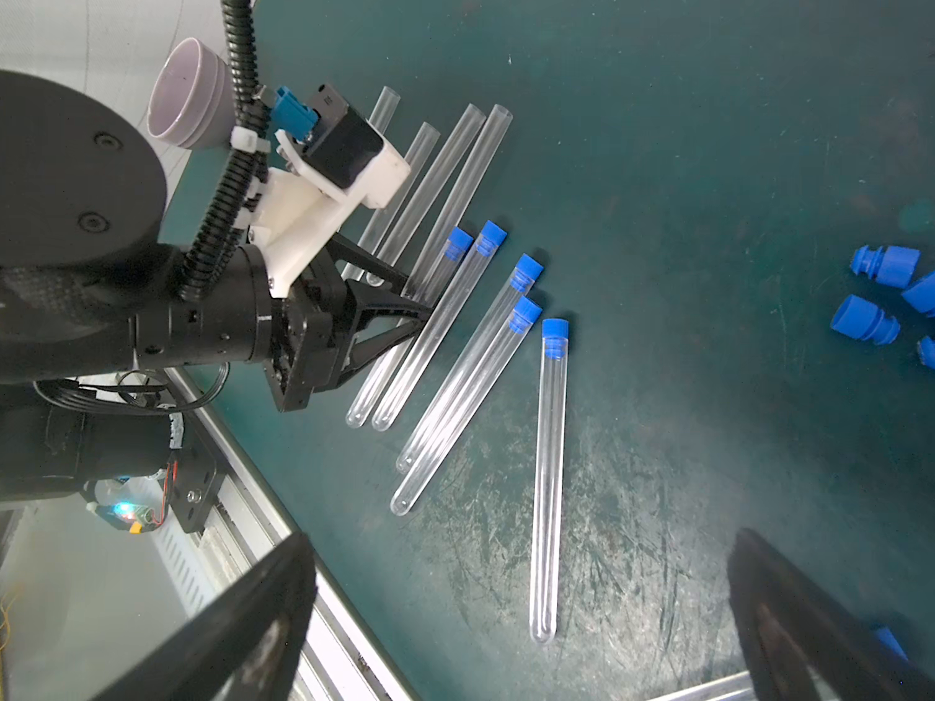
**Need to know: does aligning with the test tube at pixel <553, 371> require a leftward move of the jaws? True or false?**
False.

**State whether the smooth blue flanged stopper at pixel <553, 325> appears left or right of the gripper.**
Right.

